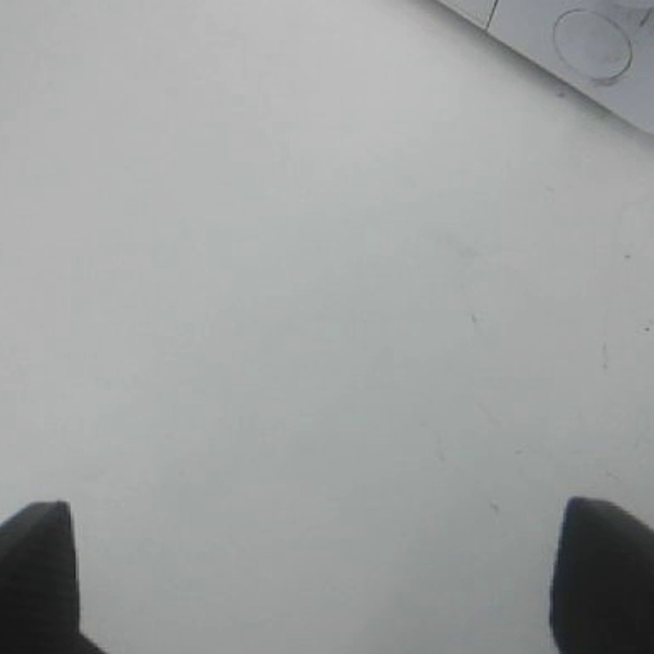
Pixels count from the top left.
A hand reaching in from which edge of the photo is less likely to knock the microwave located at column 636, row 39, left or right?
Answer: Left.
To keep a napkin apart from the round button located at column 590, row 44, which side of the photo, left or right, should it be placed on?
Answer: Left.
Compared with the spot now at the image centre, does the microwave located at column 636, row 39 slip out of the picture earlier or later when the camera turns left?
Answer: Earlier.
